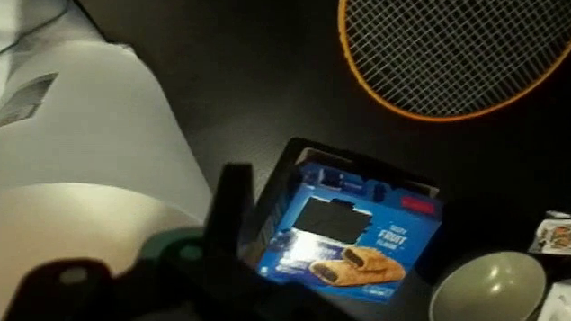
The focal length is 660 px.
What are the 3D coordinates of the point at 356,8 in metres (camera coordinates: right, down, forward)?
(0.075, -0.159, 0.678)

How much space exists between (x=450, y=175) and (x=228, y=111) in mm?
303

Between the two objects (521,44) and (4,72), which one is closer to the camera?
(4,72)

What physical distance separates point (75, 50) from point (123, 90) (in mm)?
107

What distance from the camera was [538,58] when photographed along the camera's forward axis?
760mm

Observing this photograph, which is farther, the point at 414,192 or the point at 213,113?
the point at 414,192

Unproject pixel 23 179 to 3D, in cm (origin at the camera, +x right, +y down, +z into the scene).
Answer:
(-13.5, 0.9, 34.8)

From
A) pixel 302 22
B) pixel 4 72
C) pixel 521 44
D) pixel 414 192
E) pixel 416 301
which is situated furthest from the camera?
pixel 416 301

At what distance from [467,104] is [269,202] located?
0.264 m

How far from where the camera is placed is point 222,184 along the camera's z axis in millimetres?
147

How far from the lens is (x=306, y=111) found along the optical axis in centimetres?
74.6

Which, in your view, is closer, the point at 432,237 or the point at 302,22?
the point at 302,22

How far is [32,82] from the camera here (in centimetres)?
53.6

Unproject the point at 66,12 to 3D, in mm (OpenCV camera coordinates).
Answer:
(-205, -139, 616)

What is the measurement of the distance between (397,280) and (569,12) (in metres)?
0.394

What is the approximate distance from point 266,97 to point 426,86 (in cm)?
18.6

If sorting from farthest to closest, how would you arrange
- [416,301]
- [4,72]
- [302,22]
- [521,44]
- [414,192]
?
[416,301] → [414,192] → [521,44] → [302,22] → [4,72]

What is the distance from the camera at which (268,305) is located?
0.096 metres

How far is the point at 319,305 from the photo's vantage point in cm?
9.6

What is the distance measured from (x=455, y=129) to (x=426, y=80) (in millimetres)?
89

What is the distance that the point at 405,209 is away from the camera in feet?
2.624

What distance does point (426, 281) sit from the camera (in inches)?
37.07

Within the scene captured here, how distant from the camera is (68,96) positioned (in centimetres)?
47.4
